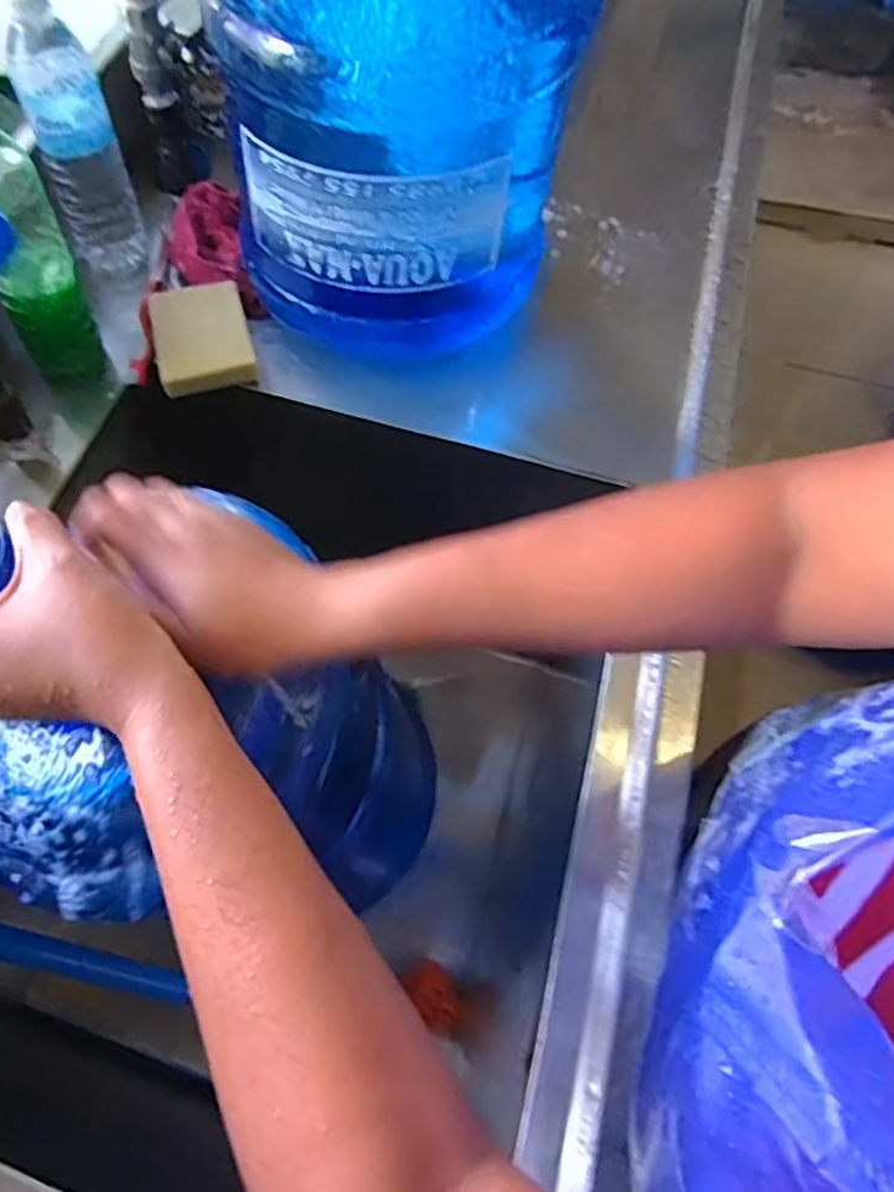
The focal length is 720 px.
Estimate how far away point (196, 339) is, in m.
0.59
